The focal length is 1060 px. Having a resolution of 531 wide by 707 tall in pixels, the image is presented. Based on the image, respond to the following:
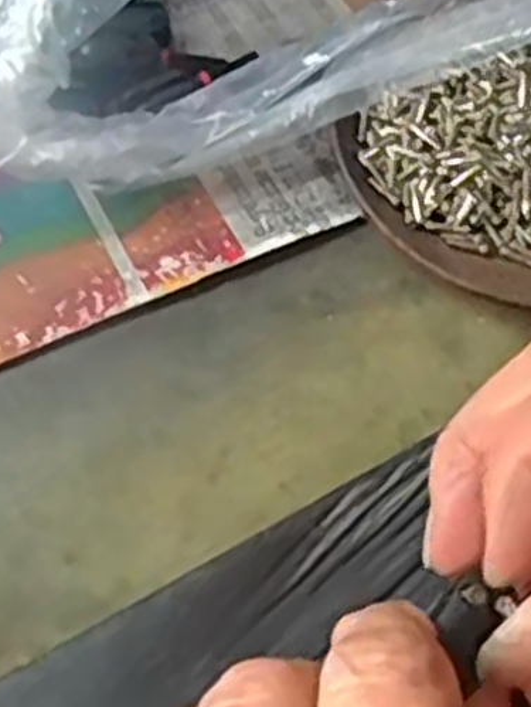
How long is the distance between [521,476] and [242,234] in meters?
0.123

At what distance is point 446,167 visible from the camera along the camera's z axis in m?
0.277

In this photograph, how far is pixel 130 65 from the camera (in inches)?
11.69

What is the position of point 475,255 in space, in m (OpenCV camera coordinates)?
(0.054, -0.025, 0.270)

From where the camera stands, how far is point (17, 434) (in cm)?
25.9

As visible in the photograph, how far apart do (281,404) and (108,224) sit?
2.71 inches

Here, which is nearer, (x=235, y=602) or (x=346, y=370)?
(x=235, y=602)

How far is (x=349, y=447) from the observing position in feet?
0.851

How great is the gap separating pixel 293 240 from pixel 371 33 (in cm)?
6.1

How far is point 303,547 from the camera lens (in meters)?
0.238

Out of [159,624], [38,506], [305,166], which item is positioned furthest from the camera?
[305,166]

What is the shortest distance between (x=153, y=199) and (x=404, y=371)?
8.3cm

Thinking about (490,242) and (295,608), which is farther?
(490,242)

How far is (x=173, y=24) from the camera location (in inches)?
12.55

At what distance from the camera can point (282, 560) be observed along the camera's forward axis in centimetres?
23.7

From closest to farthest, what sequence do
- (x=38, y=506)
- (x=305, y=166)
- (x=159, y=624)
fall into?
1. (x=159, y=624)
2. (x=38, y=506)
3. (x=305, y=166)

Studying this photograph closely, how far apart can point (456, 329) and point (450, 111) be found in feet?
0.198

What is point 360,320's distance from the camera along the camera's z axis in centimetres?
27.4

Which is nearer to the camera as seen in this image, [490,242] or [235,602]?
[235,602]

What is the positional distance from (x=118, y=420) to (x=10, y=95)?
0.285 ft

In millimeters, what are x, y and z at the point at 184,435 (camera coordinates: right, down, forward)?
(-19, 19, 260)

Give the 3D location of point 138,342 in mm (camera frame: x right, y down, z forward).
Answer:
(-32, -3, 270)

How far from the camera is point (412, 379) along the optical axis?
10.49 inches
